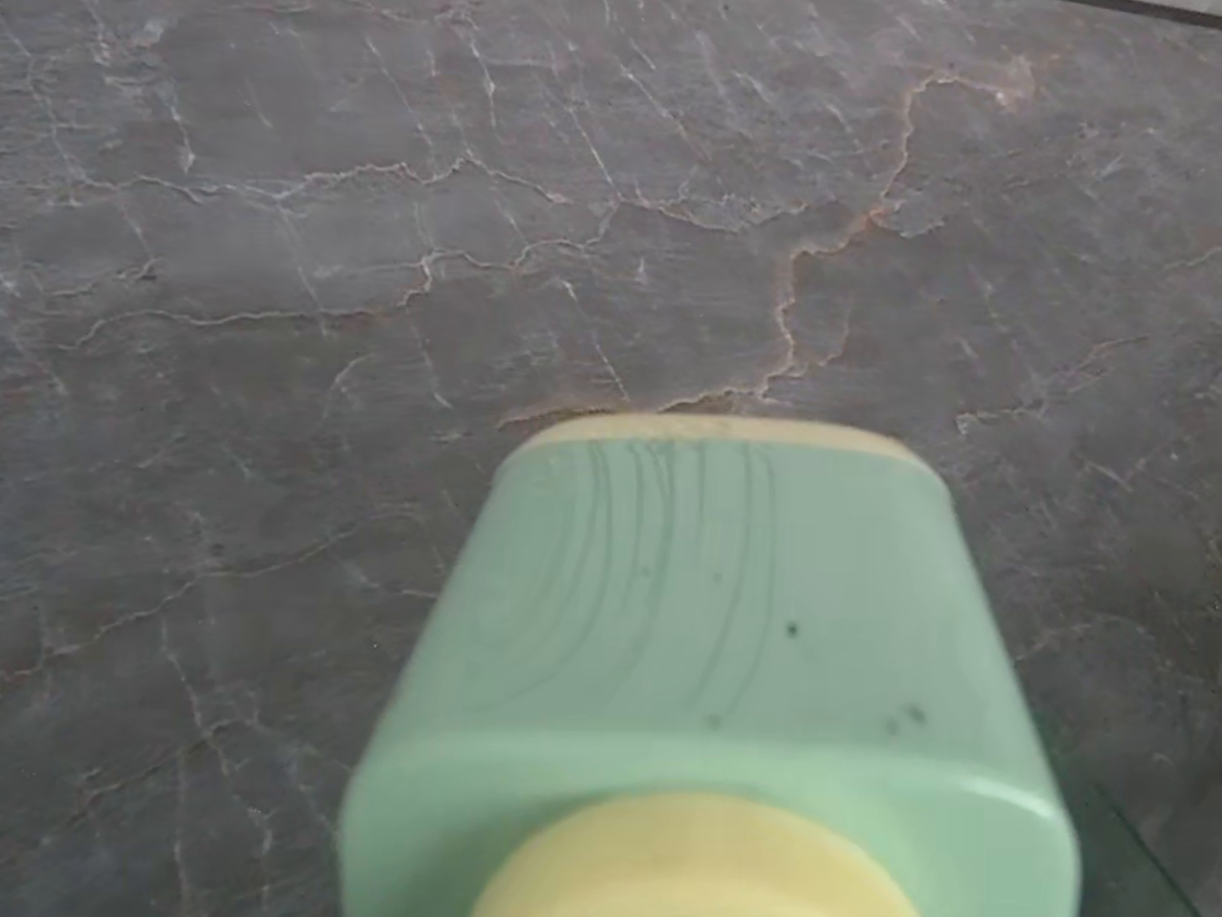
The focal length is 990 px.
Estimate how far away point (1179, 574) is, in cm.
26.5
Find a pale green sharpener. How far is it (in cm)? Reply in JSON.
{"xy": [715, 613], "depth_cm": 8.2}
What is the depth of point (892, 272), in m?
0.284
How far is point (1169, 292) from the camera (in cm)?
33.2
